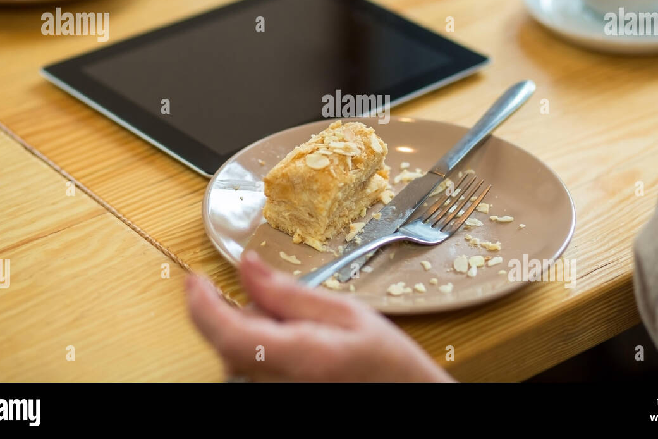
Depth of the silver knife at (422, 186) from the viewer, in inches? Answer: 32.0 in
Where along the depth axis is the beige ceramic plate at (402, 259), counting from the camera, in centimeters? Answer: 77.0 cm
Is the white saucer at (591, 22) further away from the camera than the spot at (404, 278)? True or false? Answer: true
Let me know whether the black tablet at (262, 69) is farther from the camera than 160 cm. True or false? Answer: false
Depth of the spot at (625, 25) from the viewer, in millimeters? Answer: 1008 mm
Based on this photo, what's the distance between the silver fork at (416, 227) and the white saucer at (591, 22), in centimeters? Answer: 30.6 cm
